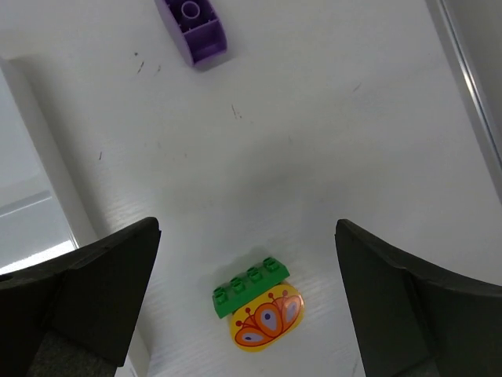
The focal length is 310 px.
Query: If objects were handed over in order from the top of the image to the bottom, which of the purple lego at [192, 23] or the green lego at [230, 296] would be handed over last?
Result: the green lego
Query: Which of the green lego at [230, 296] or the purple lego at [192, 23] would a wiper moving upward from the image's bottom border reach sooner?
Result: the green lego
